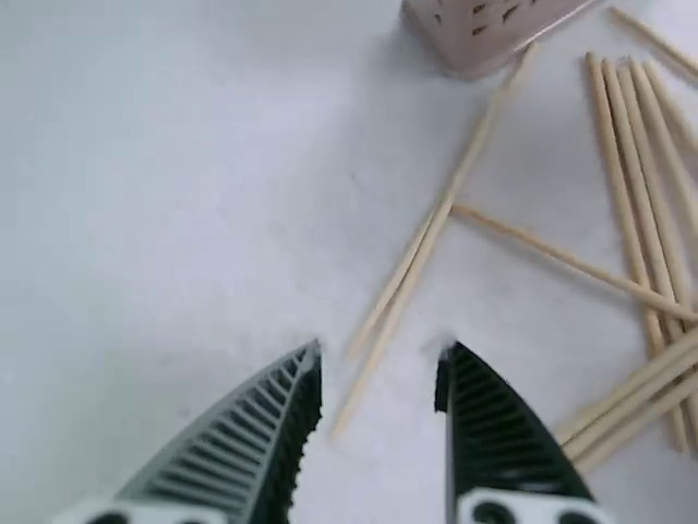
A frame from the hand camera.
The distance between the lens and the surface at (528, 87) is 251 millimeters.
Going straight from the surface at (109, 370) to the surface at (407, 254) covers 176 millimeters.
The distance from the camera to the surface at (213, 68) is 299 millimeters.
